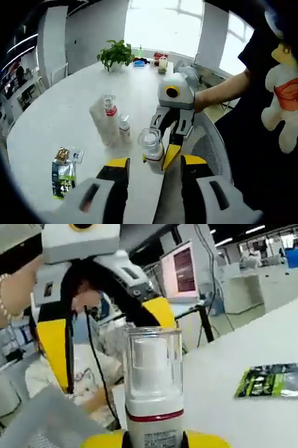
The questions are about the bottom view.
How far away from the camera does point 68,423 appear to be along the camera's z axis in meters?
0.274

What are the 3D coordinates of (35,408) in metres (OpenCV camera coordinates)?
(-0.165, 0.102, 0.240)

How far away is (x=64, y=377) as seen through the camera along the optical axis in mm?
107

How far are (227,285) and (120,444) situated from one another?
385.1 cm

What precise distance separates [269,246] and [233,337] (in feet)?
17.699

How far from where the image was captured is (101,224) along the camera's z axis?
162mm

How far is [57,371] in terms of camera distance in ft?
0.357

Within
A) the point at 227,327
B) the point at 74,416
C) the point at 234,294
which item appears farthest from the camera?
the point at 234,294

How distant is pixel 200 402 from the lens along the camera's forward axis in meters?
0.385

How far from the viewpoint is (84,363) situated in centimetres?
91.4

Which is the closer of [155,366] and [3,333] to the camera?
[155,366]

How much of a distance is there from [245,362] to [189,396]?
0.172m

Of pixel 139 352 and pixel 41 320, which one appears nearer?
pixel 139 352

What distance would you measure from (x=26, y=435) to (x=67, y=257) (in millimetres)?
217

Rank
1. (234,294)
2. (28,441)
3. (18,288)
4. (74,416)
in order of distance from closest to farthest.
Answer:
1. (28,441)
2. (18,288)
3. (74,416)
4. (234,294)

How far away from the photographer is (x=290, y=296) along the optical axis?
84.72 inches

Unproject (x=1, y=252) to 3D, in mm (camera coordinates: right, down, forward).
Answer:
(-2344, -1335, 2320)

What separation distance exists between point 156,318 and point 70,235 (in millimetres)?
109

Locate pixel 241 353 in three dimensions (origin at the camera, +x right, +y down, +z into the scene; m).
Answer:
(0.256, 0.049, 0.514)

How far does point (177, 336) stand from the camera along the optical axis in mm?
96

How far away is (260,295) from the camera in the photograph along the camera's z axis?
335.1 cm

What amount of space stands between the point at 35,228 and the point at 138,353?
3.174 meters

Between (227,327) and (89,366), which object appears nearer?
(89,366)
